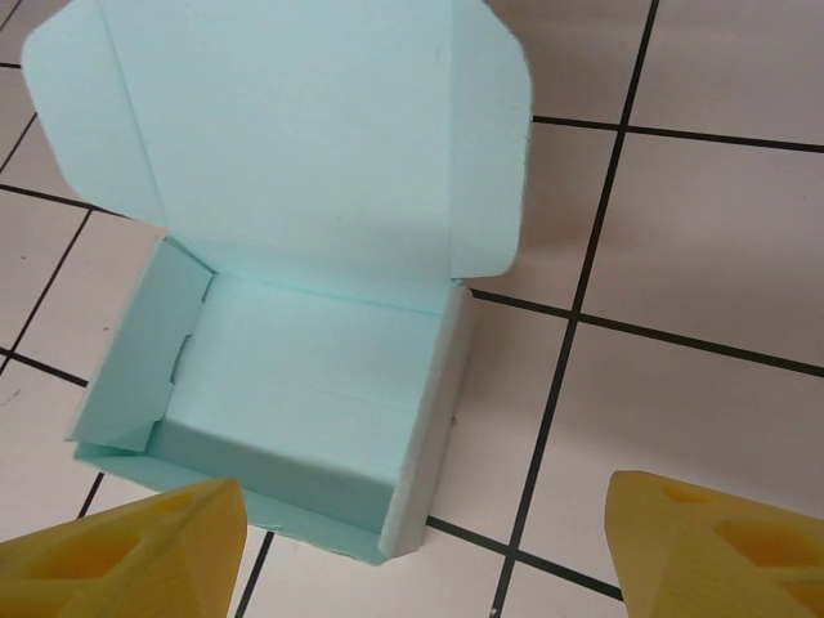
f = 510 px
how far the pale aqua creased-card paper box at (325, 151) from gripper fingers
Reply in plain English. Close to 13.2 cm.
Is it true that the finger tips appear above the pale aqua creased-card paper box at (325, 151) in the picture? No.
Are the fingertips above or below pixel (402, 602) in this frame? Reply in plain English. In the frame, the fingertips are above pixel (402, 602).
